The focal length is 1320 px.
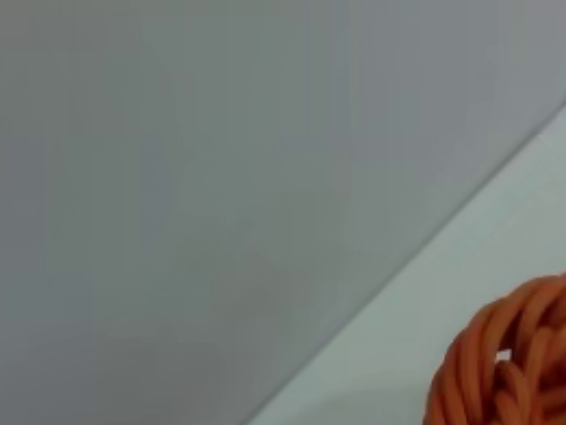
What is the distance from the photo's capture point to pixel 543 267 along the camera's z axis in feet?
1.092

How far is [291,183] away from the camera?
0.262 m

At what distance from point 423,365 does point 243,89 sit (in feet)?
0.367

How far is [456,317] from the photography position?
0.325m

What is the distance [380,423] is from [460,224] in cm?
6.1

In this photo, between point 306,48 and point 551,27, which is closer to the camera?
point 306,48

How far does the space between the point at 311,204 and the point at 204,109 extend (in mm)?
58

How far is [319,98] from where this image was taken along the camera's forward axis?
252mm

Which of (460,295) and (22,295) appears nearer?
(22,295)

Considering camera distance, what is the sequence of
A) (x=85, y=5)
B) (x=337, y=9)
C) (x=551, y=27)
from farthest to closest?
(x=551, y=27) > (x=337, y=9) > (x=85, y=5)

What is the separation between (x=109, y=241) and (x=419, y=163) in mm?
108

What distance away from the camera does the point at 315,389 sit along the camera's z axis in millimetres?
313

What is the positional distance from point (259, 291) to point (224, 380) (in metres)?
0.023

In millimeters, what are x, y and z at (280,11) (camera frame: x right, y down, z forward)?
(0, -34, 225)

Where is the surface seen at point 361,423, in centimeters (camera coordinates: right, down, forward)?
(1.8, 4.9, 30.8)

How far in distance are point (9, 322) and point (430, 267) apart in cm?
14.8

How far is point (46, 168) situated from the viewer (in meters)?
0.195

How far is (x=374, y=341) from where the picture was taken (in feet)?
1.055

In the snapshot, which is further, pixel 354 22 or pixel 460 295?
pixel 460 295

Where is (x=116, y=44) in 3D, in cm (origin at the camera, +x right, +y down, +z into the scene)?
(-2.4, -2.5, 19.3)

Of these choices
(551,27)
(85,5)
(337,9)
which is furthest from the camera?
(551,27)

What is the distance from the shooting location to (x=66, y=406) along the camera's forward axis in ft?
0.783

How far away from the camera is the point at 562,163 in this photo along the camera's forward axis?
0.353m
